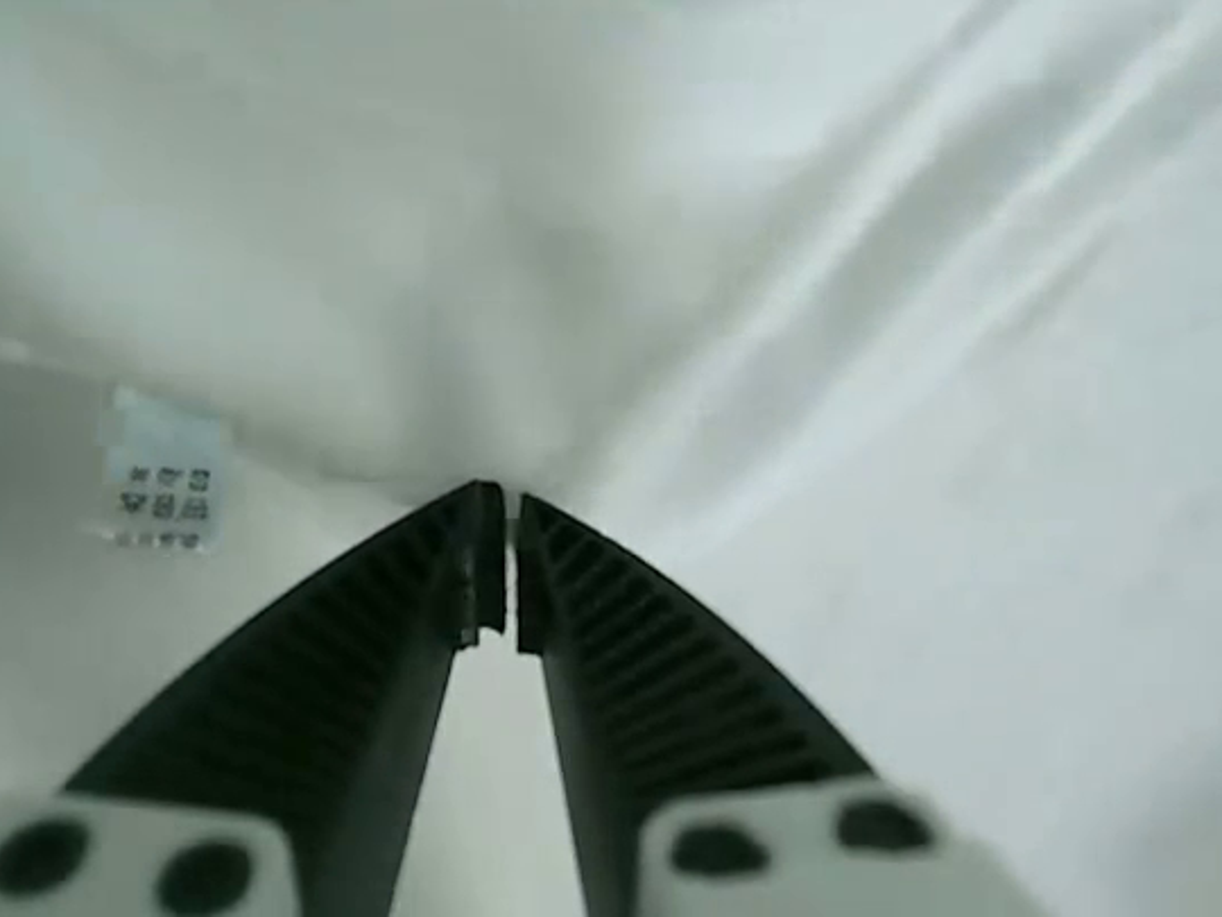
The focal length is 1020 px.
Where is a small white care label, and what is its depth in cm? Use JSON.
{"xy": [166, 451], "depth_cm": 16.0}
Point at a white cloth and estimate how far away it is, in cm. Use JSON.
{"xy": [766, 198], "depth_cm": 14.1}
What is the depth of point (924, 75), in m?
0.135
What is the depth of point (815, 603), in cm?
16.9
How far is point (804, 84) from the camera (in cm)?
13.5
